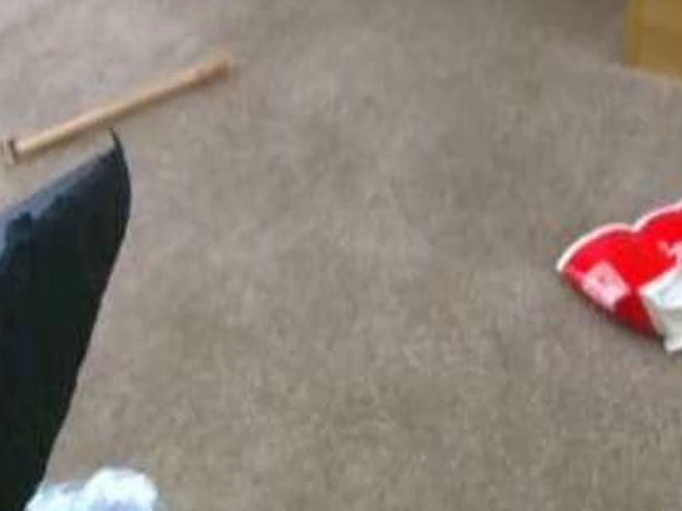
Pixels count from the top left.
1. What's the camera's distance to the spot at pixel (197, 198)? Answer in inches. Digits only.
31.1
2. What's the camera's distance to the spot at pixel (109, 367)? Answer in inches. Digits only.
25.8
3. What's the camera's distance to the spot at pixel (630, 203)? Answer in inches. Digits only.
28.6
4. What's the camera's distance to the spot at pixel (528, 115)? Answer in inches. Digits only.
32.8
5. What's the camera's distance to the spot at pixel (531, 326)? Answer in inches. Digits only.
25.1
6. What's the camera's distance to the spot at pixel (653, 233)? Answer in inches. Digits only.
26.1
